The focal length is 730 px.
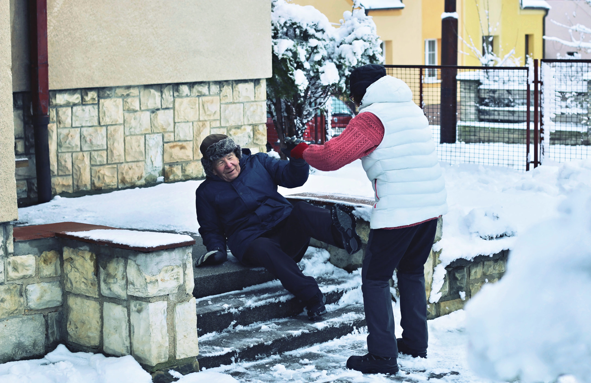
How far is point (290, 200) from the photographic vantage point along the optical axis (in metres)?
5.13

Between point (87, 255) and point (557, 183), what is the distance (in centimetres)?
539

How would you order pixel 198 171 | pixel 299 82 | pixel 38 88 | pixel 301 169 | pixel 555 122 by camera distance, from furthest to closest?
1. pixel 555 122
2. pixel 299 82
3. pixel 198 171
4. pixel 38 88
5. pixel 301 169

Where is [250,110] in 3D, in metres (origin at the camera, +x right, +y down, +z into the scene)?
(-0.46, -0.82, 7.39)

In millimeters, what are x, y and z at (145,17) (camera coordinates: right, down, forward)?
(-1332, -1540, 6430)

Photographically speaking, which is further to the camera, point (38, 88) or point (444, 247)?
point (38, 88)

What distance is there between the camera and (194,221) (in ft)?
18.7

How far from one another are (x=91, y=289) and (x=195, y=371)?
665 millimetres

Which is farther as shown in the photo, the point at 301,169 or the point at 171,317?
the point at 301,169

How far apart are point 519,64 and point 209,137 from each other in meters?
20.2

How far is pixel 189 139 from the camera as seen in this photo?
6941mm

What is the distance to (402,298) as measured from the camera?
3934mm

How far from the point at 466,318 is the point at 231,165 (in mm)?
2878

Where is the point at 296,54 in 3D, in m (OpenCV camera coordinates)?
(0.01, -1.67, 8.85)

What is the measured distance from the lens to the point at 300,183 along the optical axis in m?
4.37

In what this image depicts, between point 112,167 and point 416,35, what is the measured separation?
17.3 metres

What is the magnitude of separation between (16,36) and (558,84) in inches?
268

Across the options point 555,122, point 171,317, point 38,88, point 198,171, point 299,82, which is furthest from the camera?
point 555,122

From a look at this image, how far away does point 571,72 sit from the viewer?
9695mm

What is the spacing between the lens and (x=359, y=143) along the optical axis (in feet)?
11.7

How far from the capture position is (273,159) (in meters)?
4.60

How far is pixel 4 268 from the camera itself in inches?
140

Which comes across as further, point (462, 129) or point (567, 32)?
point (567, 32)
